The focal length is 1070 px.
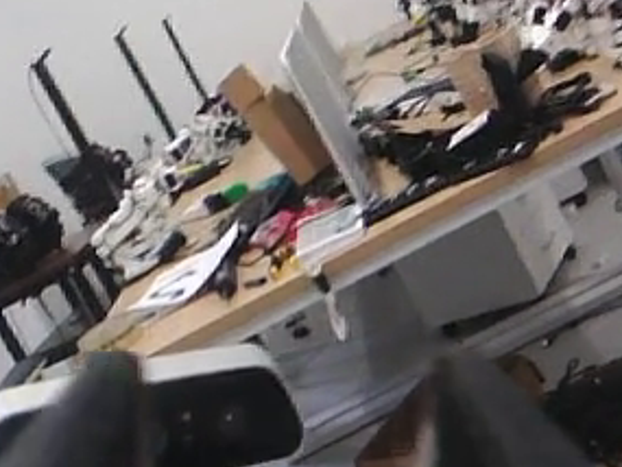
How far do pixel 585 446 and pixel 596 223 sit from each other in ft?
5.15

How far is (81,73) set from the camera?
4.92m

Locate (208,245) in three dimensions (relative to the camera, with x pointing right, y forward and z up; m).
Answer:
(-0.222, 2.320, -0.025)

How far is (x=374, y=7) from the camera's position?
466.6cm

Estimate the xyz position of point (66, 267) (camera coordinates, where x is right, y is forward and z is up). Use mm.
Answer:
(-584, 2568, -80)

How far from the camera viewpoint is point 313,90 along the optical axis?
2114mm

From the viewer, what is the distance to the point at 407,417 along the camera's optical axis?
227.1 centimetres

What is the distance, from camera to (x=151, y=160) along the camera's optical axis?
2854 mm

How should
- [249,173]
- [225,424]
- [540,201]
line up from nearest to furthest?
[225,424]
[249,173]
[540,201]

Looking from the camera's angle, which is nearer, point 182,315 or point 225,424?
point 225,424

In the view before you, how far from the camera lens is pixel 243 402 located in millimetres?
239

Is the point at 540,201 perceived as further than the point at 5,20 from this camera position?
No

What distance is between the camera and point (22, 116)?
5.03 m

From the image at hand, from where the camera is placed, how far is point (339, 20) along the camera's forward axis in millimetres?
4712

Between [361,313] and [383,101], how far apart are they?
1.14 meters

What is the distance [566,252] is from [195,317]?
1.77 meters

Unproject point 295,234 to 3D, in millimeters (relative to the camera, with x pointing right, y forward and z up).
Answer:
(-28, 1947, -2)

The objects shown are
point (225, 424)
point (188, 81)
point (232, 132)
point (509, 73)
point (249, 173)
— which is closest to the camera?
point (225, 424)

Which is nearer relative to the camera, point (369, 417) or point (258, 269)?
point (258, 269)

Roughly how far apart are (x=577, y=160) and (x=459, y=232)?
1414 mm

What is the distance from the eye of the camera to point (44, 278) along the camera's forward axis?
8.425 ft

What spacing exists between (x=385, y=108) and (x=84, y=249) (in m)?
0.81

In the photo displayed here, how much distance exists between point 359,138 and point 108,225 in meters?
0.62
